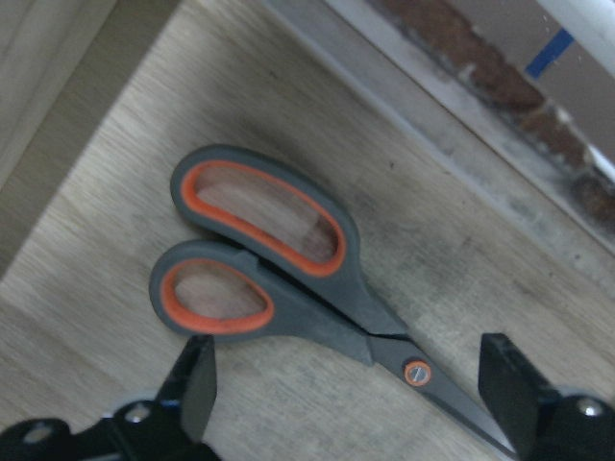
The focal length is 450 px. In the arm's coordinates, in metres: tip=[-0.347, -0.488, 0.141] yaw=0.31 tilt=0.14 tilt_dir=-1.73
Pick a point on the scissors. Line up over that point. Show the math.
Scissors: pixel (332, 315)
Where the gripper would land: (347, 319)
Offset right in the picture ≈ -0.006 m
Offset up in the picture ≈ 0.002 m
Picture right, in the arm's axes = (cos(yaw), sin(yaw)) = (cos(0.31), sin(0.31)) = (0.952, 0.305)
Picture up, in the arm's axes = (-sin(yaw), cos(yaw)) = (-0.305, 0.952)
Move = offset right × picture right + offset up × picture up = -0.006 × (0.952, 0.305) + 0.002 × (-0.305, 0.952) = (-0.006, 0.000) m
Goal = tip + move = (-0.347, -0.488) + (-0.006, 0.000) = (-0.353, -0.488) m
Distance to move = √((-0.006)² + 0.000²) = 0.006 m
Lined up before the move (within 0.02 m)? 0.006 < 0.02, so yes
